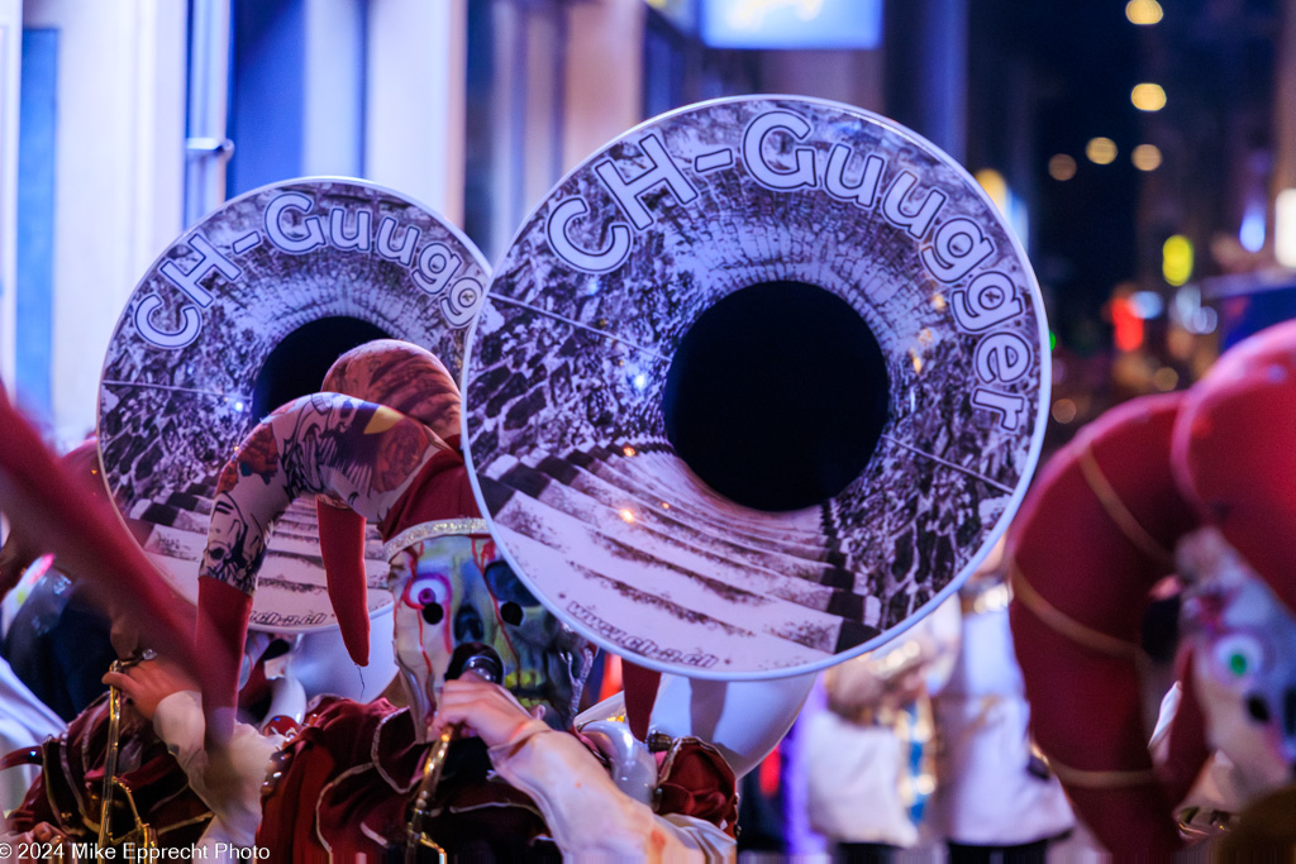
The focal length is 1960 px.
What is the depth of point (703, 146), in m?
2.189
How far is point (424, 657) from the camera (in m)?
2.280
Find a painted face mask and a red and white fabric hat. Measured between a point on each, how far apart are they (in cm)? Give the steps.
Painted face mask: pixel (482, 615), depth ≈ 226.2 cm
Red and white fabric hat: pixel (346, 488), depth ≈ 235.2 cm
Offset across the image ≈ 22.4 cm
Depth offset = 235.2 − 226.2 = 9.0 cm
Distance = √(offset across the image² + depth offset²) = √(22.4² + 9.0²) = 24.1 cm
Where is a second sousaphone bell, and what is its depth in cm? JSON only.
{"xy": [629, 381], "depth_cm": 227.5}
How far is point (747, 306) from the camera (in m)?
2.278
